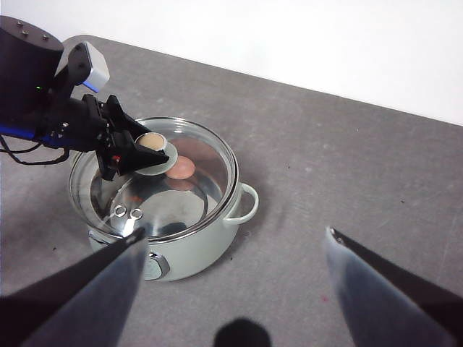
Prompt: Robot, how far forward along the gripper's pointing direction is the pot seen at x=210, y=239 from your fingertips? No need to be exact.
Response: Depth-wise, along the approach, the pot seen at x=210, y=239 lies in front of the fingers by 27 cm.

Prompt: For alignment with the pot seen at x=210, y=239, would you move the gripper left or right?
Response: To bring the tool in line with the pot seen at x=210, y=239, nudge it left.

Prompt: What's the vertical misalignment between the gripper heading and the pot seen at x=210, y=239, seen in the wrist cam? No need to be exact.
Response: The vertical component of the pot seen at x=210, y=239's offset from the gripper axis, in the wrist image, is 18 cm down.

